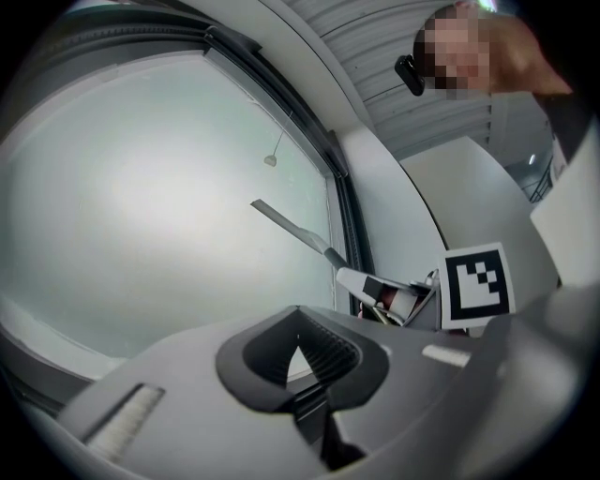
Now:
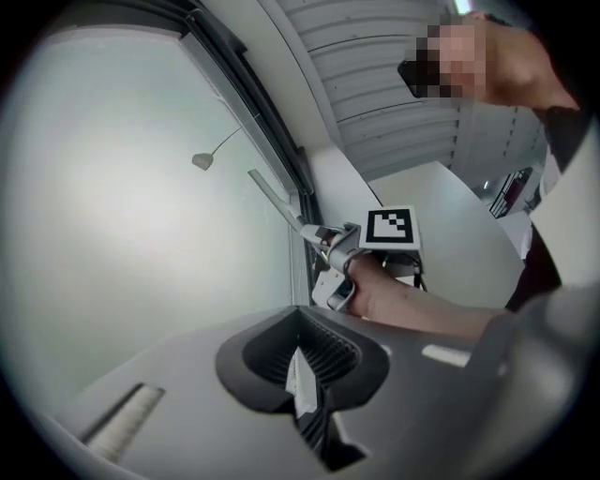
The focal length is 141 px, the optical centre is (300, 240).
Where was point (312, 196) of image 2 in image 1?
[347, 178]
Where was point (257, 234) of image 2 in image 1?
[303, 213]
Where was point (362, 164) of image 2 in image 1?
[395, 141]
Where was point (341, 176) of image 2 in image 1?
[373, 157]
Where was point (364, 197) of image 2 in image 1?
[397, 177]
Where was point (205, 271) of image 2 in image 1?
[271, 237]
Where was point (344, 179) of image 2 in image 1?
[376, 159]
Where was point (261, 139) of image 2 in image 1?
[295, 131]
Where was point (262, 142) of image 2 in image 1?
[297, 134]
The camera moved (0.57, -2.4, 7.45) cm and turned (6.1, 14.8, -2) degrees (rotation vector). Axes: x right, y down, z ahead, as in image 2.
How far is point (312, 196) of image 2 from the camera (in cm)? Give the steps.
Same point in image 1: (347, 178)
Lens distortion: small
Without the rotation = (347, 178) rotated by (-6.1, -14.8, 2) degrees = (310, 199)
Disparity in y = 199 - 196 = 3 px, too small to triangulate
Estimated depth ≈ 62.1 cm
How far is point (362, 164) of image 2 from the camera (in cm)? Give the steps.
Same point in image 1: (395, 141)
Lens distortion: too large to triangulate
Estimated depth ≈ 151.5 cm
